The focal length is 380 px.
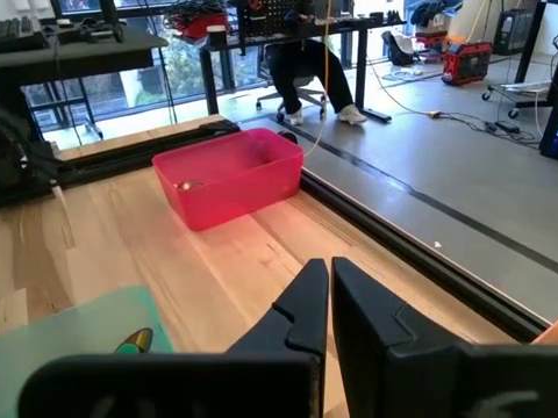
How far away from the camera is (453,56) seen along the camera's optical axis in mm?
3714

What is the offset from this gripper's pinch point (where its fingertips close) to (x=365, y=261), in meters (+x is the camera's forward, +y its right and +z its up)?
(0.313, 0.084, -0.041)

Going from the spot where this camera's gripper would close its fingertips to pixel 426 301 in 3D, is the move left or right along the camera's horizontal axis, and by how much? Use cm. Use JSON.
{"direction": "right", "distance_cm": 13.2}

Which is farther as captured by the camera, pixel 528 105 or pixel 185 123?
pixel 528 105

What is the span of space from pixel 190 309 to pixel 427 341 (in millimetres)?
346

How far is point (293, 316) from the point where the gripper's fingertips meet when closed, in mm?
42

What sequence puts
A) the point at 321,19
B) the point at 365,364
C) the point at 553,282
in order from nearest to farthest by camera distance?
the point at 365,364 → the point at 553,282 → the point at 321,19

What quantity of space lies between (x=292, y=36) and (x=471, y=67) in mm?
2430

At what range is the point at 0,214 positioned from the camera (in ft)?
1.796

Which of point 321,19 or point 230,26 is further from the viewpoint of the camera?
point 321,19

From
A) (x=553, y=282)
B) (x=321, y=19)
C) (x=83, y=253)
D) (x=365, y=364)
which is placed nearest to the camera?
(x=365, y=364)

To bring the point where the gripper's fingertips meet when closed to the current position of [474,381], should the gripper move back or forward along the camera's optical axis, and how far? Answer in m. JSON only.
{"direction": "back", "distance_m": 0.074}

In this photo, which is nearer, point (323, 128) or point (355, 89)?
point (323, 128)

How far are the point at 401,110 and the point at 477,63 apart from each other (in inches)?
48.28

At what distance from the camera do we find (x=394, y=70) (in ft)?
14.260

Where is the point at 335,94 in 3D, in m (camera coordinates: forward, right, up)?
(3.109, 0.472, 0.951)

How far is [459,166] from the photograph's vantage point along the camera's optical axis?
94.34 inches

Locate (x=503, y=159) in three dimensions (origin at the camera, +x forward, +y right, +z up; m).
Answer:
(2.439, 1.499, 0.329)

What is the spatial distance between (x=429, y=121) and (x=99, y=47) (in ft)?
9.098

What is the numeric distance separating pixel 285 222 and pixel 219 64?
10.999 ft

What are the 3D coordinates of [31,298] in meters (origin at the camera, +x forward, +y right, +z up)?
(0.400, -0.259, -0.094)

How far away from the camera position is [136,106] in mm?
3397

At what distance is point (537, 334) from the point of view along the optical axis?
1.015 feet

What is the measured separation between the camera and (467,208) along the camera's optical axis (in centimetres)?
199.5

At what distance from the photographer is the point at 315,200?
53.6 centimetres

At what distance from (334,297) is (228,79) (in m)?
3.714

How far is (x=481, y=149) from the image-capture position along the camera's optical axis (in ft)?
8.502
